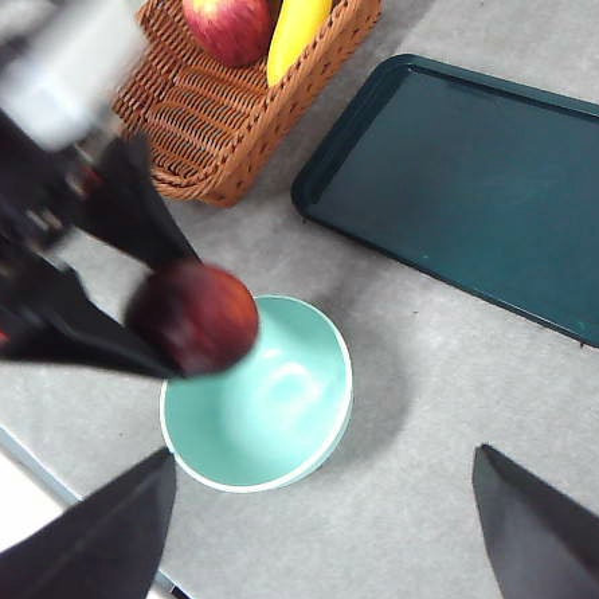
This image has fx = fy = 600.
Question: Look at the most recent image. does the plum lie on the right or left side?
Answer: Left.

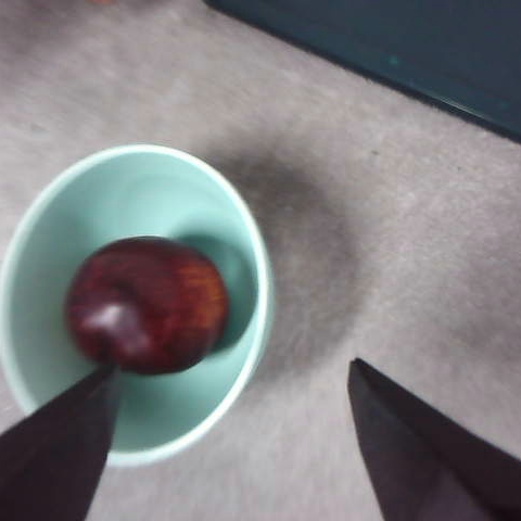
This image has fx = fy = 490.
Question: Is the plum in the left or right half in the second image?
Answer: Left.

